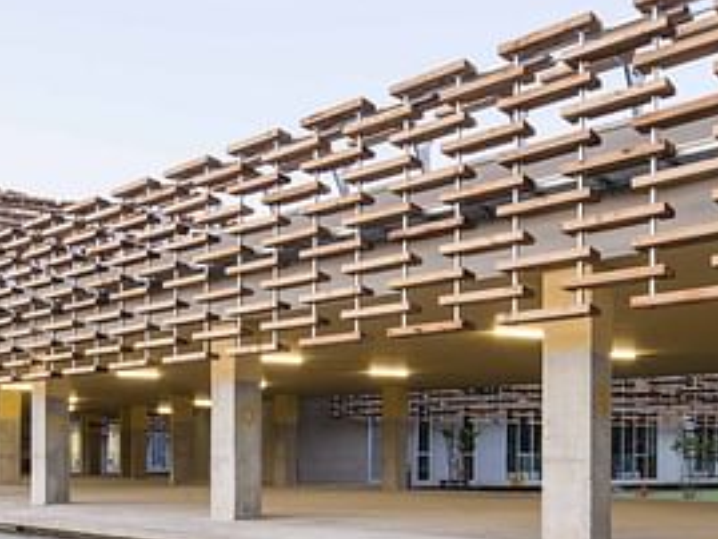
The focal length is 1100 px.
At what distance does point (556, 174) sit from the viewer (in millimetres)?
12083

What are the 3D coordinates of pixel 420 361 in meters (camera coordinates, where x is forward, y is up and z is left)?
(23.50, -1.93, -1.28)

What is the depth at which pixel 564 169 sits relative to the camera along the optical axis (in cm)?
1172

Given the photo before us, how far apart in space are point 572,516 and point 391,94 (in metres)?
5.42

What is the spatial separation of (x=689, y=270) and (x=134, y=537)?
28.8 feet

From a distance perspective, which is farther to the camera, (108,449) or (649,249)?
(108,449)

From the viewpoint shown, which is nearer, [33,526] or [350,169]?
[350,169]

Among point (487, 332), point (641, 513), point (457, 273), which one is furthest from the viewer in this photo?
point (641, 513)

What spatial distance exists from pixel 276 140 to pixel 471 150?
3841mm

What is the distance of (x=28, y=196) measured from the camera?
51.9m

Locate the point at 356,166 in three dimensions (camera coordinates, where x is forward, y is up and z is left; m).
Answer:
(14.39, 1.35, 0.04)

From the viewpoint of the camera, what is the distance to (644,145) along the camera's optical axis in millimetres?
10872

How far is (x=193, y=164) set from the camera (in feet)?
55.7

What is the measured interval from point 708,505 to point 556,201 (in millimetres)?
14027

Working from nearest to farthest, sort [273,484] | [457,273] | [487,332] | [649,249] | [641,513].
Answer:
[649,249]
[457,273]
[487,332]
[641,513]
[273,484]

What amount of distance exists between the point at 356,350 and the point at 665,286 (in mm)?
7378

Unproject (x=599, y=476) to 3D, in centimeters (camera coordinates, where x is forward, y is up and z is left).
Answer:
(1270, -231, -268)

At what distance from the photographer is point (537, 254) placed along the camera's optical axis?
12.2m

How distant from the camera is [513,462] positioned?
5037 cm

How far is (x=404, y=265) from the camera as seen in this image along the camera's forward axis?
13819 millimetres

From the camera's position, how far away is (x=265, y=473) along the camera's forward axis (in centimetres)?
3730

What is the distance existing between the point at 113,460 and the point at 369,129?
145 feet
